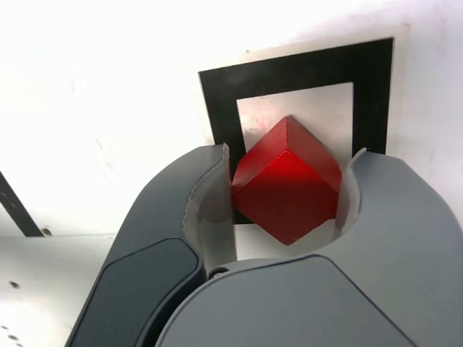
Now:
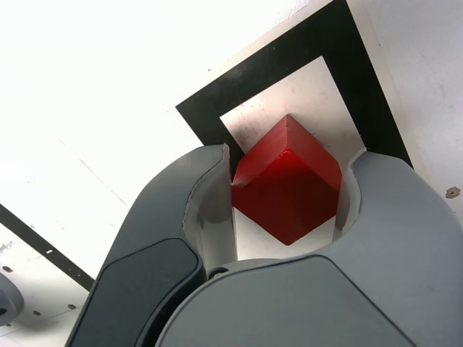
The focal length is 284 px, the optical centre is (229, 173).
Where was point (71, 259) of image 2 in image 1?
[11, 185]
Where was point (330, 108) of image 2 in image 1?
[338, 131]
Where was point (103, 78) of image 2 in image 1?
[136, 11]
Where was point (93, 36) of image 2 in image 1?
out of view
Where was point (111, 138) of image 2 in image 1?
[117, 76]
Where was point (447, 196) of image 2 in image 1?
hidden
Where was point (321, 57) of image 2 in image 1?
[351, 83]
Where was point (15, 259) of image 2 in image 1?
out of view
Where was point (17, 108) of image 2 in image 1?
out of view
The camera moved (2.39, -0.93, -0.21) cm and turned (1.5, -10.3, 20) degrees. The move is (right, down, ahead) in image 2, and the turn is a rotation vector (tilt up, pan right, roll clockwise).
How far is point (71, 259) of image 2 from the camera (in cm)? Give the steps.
In image 1: (11, 185)
Lens distortion: small
Corrected for the turn = (11, 185) rotated by (-1.5, 10.3, -20) degrees = (97, 249)
Shift in x = 97 − 71 = 26 px
Pixels from centre = 97 − 229 = -132 px
Depth = (focal length × move right − pixels from centre × move ahead) / shift = (284 × 2.39 − (-132) × (-0.21)) / 26 = (678.76 − 27.72) / 26 = 651.04 / 26 = 25.0 cm
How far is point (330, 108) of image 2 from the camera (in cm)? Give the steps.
In image 1: (338, 131)
Lens distortion: small
Corrected for the turn = (338, 131) rotated by (-1.5, 10.3, -20) degrees = (377, 88)
Shift in x = 377 − 330 = 47 px
Pixels from centre = 377 − 229 = 148 px
Depth = (focal length × move right − pixels from centre × move ahead) / shift = (284 × 2.39 − 148 × (-0.21)) / 47 = (678.76 − (-31.08)) / 47 = 709.84 / 47 = 15.1 cm
